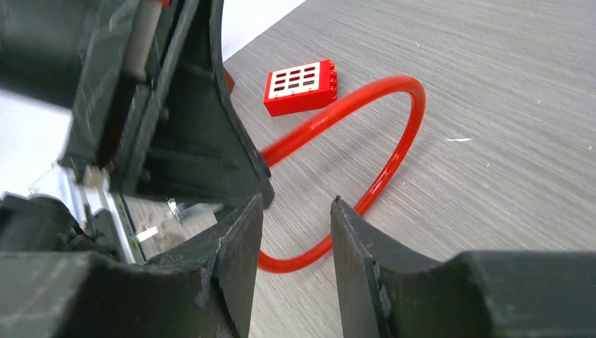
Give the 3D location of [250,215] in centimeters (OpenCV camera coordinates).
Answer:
(-1.9, 1.8, 12.1)

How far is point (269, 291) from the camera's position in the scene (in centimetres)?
31.5

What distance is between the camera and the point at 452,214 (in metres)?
0.299

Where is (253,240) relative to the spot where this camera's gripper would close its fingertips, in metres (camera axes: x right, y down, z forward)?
(-0.017, 0.013, -0.021)

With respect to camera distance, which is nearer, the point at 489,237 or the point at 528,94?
the point at 489,237

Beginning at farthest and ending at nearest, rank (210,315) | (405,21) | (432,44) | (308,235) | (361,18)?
(361,18) > (405,21) > (432,44) > (308,235) > (210,315)

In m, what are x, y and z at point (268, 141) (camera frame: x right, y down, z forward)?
(-0.045, -0.041, 0.430)

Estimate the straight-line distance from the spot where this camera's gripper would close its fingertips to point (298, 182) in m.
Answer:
0.227

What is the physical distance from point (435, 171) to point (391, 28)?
270 mm

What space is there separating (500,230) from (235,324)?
27.5 cm

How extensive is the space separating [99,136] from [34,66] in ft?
0.103

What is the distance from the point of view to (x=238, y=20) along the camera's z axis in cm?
62.6

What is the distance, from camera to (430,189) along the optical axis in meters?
0.320

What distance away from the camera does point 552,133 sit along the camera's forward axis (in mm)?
310

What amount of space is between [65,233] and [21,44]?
0.291 meters

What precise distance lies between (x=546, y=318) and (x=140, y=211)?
48.0 centimetres

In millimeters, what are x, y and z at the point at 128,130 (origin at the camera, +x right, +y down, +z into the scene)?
(-66, -15, 116)

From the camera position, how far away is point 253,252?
0.126 meters

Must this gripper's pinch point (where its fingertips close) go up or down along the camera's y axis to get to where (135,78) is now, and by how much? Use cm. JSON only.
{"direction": "up", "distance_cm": 5.1}

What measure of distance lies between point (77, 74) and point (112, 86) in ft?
0.055

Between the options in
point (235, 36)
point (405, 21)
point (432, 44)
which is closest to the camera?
point (432, 44)

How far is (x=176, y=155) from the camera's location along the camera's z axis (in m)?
0.138

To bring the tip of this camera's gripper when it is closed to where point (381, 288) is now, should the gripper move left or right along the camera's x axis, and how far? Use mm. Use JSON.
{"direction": "right", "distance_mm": 19}

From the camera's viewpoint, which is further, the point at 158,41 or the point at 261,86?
the point at 261,86

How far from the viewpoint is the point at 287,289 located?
12.19 inches

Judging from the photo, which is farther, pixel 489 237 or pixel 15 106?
pixel 15 106

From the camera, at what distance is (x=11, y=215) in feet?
0.931
